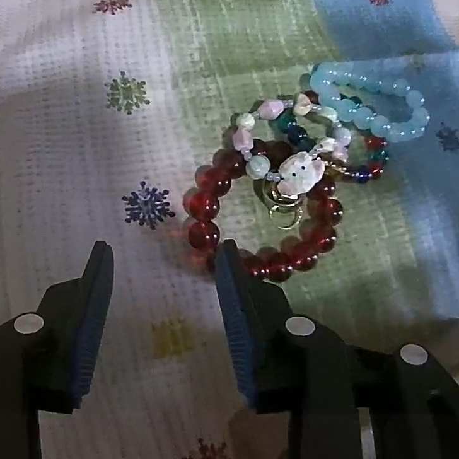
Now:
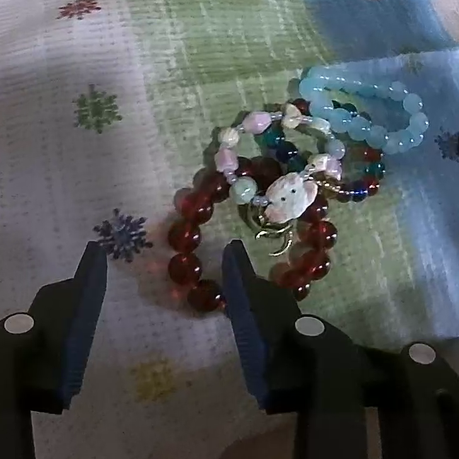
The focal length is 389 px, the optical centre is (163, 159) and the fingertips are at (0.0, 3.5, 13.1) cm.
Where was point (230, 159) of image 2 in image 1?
[247, 139]
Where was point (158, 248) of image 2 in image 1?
[180, 217]
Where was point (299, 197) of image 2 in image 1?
[308, 173]
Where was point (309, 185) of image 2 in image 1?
[317, 163]
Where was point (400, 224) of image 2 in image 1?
[402, 207]
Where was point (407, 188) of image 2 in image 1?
[409, 175]
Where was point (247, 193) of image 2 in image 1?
[262, 168]
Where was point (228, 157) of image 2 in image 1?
[245, 137]
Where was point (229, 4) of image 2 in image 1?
[247, 5]
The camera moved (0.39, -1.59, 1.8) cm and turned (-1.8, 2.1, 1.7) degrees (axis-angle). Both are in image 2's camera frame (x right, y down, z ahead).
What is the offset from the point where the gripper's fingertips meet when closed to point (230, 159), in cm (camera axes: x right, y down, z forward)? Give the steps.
Same point in image 1: (247, 139)
Lens distortion: small
Without the rotation = (247, 139) rotated by (1.8, -2.1, -1.7) degrees = (232, 125)
Disparity in y = 125 - 159 = -34 px
Pixels from centre = 125 - 159 = -34 px
Depth = (focal length * move down - pixels from centre * move ahead) / disparity = (389 * (-1.59) - (-34) * 1.8) / (-34) = (-618.51 - (-61.2)) / (-34) = -557.31 / (-34) = 16.4 cm
Right of the camera = (x - centre x) * depth / focal length = (230 - 163) * 16.4 / 389 = 2.8 cm
Down from the camera = (y - centre y) * depth / focal length = (159 - 159) * 16.4 / 389 = 0.0 cm
From the fingertips = (right, down, depth) - fingertips = (2.8, 0.0, 16.4) - (0.0, 3.5, 13.1) = (2.8, -3.5, 3.3) cm
Between the fingers? no
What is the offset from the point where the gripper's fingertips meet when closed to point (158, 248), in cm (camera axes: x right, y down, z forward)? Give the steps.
Same point in image 1: (180, 217)
Lens distortion: small
Without the rotation = (180, 217) rotated by (1.8, -2.1, -1.7) degrees = (167, 204)
Disparity in y = 204 - 248 = -44 px
Pixels from centre = 204 - 159 = 45 px
Depth = (focal length * move down - pixels from centre * move ahead) / disparity = (389 * (-1.59) - 45 * 1.8) / (-44) = (-618.51 - 81) / (-44) = -699.51 / (-44) = 15.9 cm
Right of the camera = (x - centre x) * depth / focal length = (158 - 163) * 15.9 / 389 = -0.2 cm
Down from the camera = (y - centre y) * depth / focal length = (248 - 159) * 15.9 / 389 = 3.6 cm
From the fingertips = (right, down, depth) - fingertips = (-0.2, 3.6, 15.9) - (0.0, 3.5, 13.1) = (-0.2, 0.1, 2.8) cm
Between the fingers? no
